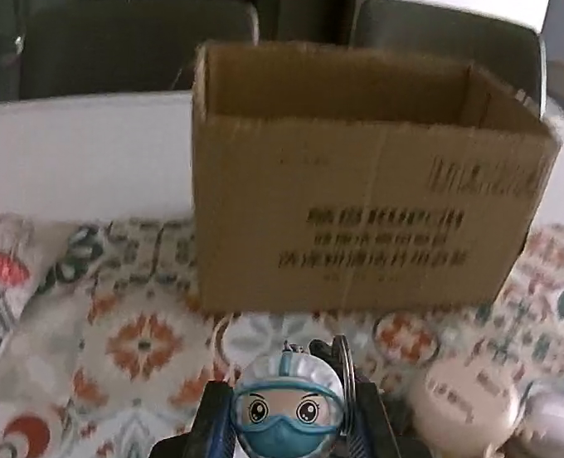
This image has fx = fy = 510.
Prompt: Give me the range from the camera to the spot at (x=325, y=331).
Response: 35.4 cm

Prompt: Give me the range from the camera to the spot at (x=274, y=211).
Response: 30.1 cm

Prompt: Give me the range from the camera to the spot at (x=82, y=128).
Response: 58.7 cm

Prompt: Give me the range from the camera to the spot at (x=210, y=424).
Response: 9.3 cm

